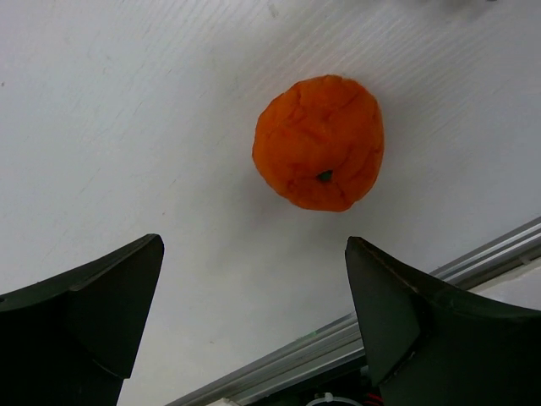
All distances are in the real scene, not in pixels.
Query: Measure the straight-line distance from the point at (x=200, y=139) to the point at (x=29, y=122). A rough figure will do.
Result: 0.11 meters
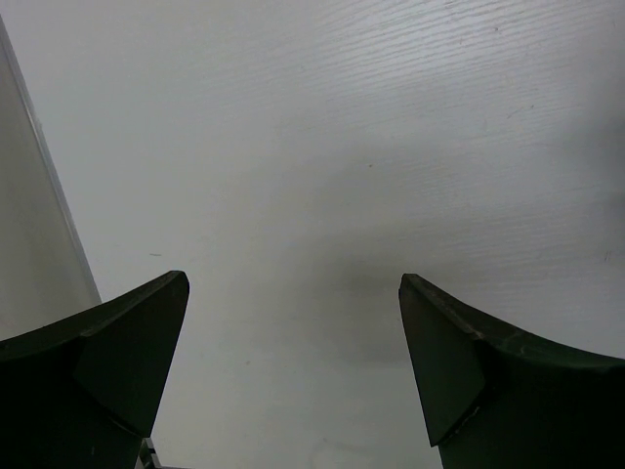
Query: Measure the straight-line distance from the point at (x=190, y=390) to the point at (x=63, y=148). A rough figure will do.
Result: 0.27 meters
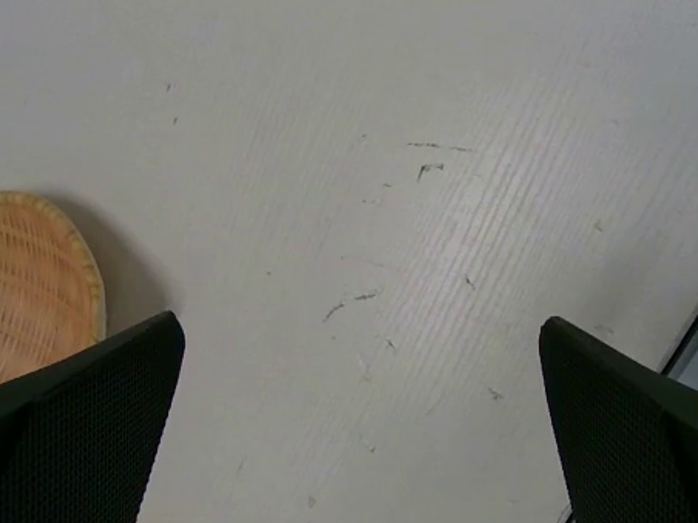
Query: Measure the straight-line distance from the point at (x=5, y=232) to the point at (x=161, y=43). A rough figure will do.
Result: 0.19 meters
